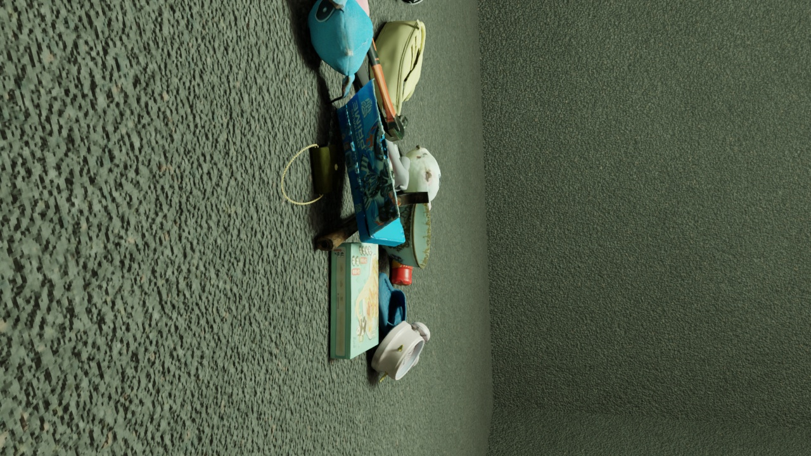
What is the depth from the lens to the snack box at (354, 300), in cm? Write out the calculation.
Edge pixels: (353, 242), (353, 358)
Actual span across the view ≈ 20.4 cm
Span in pixels = 358 - 242 = 116 px
Focal length ≈ 580 px
Depth = focal length * actual span / span in pixels = 580 * 20.4 / 116 = 102.0 cm
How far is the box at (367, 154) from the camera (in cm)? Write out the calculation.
Edge pixels: (356, 92), (386, 246)
Actual span across the view ≈ 25.8 cm
Span in pixels = sqrt((386 - 356)^2 + (246 - 92)^2) = 157 px
Depth = focal length * actual span / span in pixels = 580 * 25.8 / 157 = 95.3 cm
